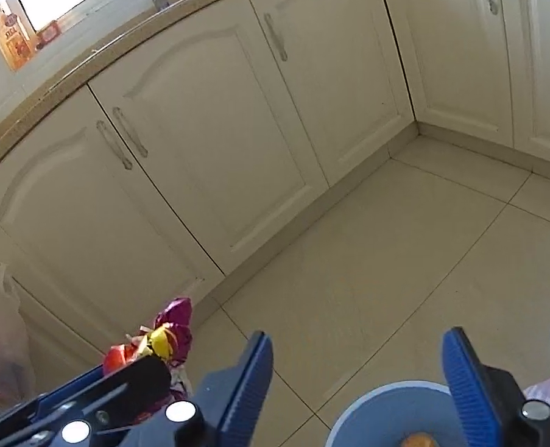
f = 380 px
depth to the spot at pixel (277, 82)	95 cm
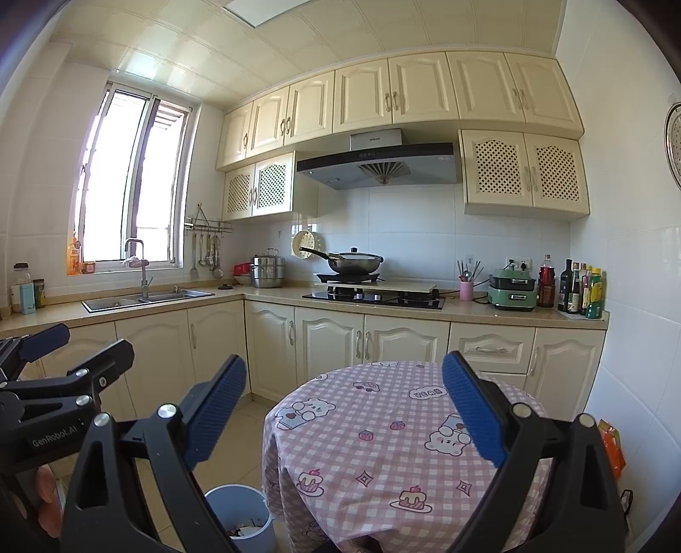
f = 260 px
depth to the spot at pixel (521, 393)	49 cm
